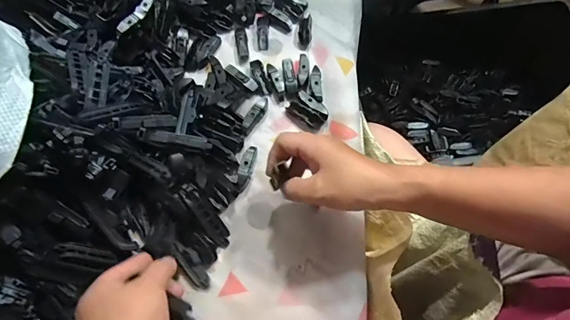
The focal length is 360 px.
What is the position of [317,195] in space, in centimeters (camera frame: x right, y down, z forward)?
(2.8, 3.0, 30.7)

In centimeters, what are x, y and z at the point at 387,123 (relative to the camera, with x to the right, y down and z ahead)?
(25.1, -9.0, 87.1)

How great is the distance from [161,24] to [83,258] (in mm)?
315

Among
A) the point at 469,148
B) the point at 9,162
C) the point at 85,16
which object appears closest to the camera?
the point at 9,162

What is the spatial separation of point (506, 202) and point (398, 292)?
0.833 ft

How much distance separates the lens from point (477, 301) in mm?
398

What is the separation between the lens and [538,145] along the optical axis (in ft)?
1.52

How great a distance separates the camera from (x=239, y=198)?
41.8cm

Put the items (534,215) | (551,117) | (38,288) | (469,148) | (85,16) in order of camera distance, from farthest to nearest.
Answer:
(469,148) → (85,16) → (551,117) → (38,288) → (534,215)

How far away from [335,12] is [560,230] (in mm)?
385

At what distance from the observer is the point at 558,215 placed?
0.29m

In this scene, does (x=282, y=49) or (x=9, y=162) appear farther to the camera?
(x=282, y=49)

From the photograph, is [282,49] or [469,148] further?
[469,148]

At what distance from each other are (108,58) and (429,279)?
0.49 meters

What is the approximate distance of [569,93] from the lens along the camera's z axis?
16.93 inches

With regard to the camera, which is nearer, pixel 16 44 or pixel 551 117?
pixel 16 44

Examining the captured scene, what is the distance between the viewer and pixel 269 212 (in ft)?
1.34

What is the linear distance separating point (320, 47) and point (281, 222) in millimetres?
248

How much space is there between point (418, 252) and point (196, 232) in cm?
29.2

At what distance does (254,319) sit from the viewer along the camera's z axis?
1.197 ft

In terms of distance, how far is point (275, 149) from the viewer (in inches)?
13.50

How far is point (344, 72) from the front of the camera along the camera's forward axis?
18.35 inches

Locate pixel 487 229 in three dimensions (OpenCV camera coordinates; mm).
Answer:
(186, 64, 327)
